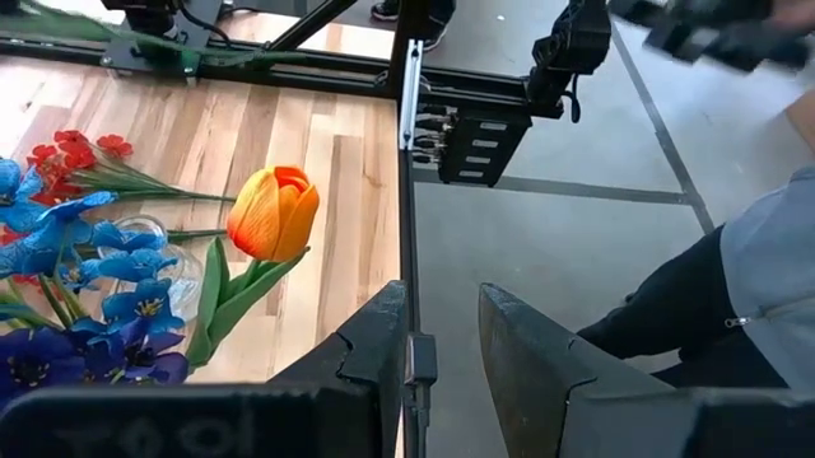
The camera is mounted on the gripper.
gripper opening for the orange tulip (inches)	1.3
